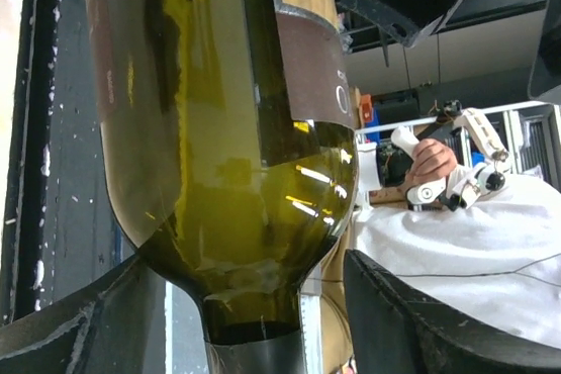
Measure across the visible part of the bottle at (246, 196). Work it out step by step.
Actual size ≈ 6.0 cm
Edges: (115, 211), (355, 184)
Apparent size = √((355 - 115)² + (211 - 184)²) = 242 px
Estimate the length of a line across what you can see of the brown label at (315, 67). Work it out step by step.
Actual size ≈ 2.5 cm
Edges: (308, 18), (324, 121)
Apparent size = √((324 - 308)² + (121 - 18)²) = 104 px
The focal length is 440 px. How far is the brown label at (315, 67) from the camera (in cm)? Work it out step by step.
Depth = focal length × actual size / apparent size = 440 × 2.5 / 104 = 10.6 cm
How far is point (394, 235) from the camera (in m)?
1.067
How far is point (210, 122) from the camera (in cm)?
9.5
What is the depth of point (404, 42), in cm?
18.4
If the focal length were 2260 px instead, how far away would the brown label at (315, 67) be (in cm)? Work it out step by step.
Depth = focal length × actual size / apparent size = 2260 × 2.5 / 104 = 54.3 cm
